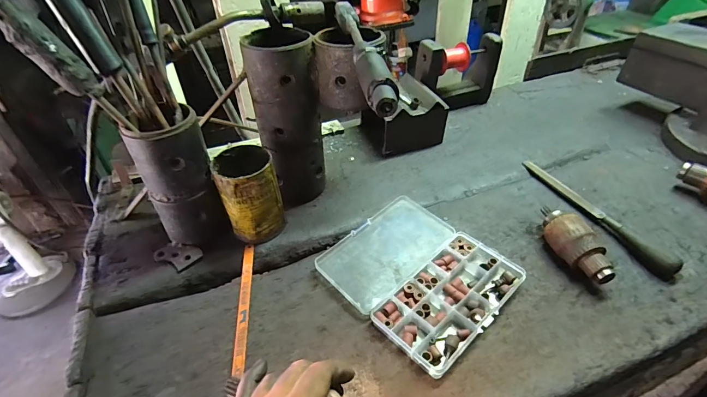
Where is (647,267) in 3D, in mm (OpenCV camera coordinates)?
(365, 86, 456)

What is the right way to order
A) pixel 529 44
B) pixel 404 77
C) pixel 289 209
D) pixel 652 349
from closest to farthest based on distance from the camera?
pixel 652 349, pixel 289 209, pixel 404 77, pixel 529 44

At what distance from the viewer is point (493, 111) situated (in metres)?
0.76

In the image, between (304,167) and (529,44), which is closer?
(304,167)

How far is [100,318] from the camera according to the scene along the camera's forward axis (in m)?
0.41

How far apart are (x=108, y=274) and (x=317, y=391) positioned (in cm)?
34.1

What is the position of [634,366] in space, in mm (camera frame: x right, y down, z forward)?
(282, 169, 370)

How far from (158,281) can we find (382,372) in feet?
0.95

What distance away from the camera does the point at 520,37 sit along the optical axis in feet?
3.05

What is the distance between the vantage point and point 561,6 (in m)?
1.03

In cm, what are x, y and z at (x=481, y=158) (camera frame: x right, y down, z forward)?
(22.0, -6.9, 63.0)

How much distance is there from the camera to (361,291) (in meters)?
0.44

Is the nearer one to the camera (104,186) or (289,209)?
(289,209)

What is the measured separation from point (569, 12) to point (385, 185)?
854 millimetres

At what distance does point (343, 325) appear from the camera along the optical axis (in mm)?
419

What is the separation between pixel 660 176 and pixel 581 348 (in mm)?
372

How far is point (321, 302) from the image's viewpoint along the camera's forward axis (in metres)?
0.44

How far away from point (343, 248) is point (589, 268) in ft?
0.96

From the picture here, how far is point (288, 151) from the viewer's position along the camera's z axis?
50.4 cm

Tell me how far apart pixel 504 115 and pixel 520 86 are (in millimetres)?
171

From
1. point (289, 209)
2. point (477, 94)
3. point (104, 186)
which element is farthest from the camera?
point (477, 94)

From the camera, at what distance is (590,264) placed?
42.9 centimetres

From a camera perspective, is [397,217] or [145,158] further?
[397,217]
